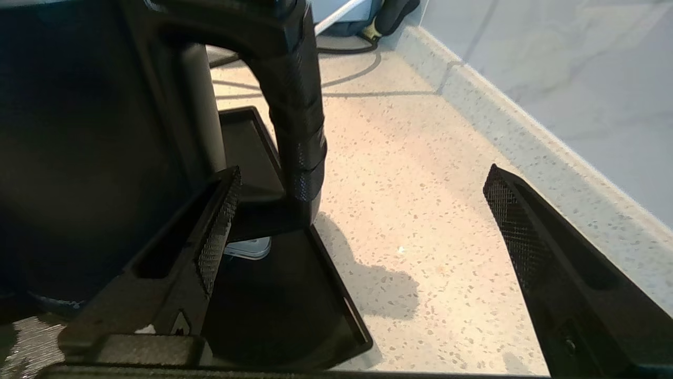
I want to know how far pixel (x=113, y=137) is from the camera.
Approximately 4.7 inches.
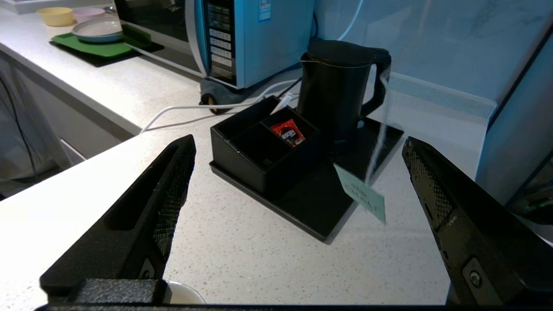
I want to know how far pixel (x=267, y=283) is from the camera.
Approximately 14.2 inches.
